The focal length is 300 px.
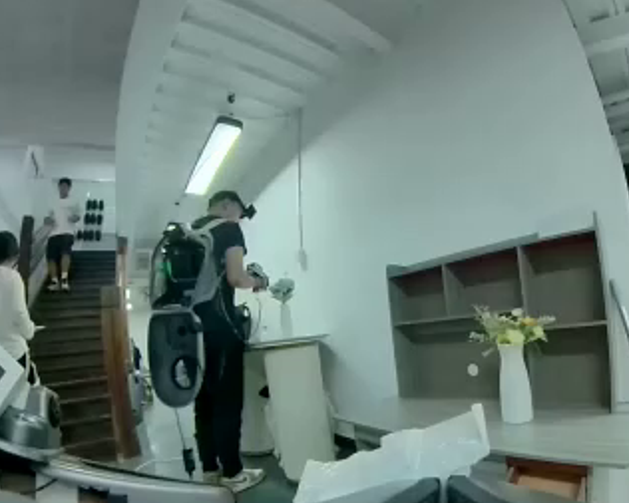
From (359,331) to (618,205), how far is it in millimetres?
1381

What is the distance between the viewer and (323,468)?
0.124 m

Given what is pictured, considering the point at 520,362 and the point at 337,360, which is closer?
the point at 520,362

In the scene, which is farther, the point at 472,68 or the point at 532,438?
the point at 472,68

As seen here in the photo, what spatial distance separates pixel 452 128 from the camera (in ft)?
4.191

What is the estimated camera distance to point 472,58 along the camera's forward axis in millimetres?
1247

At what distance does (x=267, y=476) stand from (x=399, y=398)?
0.990 meters

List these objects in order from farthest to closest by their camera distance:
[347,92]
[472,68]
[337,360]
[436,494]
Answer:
[347,92] → [337,360] → [472,68] → [436,494]

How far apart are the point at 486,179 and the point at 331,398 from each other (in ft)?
5.193

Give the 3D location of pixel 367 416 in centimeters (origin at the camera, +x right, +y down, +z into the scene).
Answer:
(15.9, 59.5, 98.8)

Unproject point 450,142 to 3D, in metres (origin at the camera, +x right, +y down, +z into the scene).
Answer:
(0.567, -0.521, 1.275)

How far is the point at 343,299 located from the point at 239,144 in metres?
2.204

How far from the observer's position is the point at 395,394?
1.354 meters

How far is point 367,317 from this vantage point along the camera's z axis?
1.614 meters

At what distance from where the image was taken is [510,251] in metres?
0.881

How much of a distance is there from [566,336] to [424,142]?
3.637 feet

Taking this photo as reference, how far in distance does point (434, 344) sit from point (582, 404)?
676 mm

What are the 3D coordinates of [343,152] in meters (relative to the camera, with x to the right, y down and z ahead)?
(0.162, -0.647, 2.032)

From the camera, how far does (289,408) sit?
1.440m

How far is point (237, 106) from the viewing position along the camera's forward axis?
275.6 cm

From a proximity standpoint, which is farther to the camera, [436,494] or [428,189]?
[428,189]

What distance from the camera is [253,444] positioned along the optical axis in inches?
73.31

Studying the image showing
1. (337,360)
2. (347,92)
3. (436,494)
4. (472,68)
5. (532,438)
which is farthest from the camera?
(347,92)
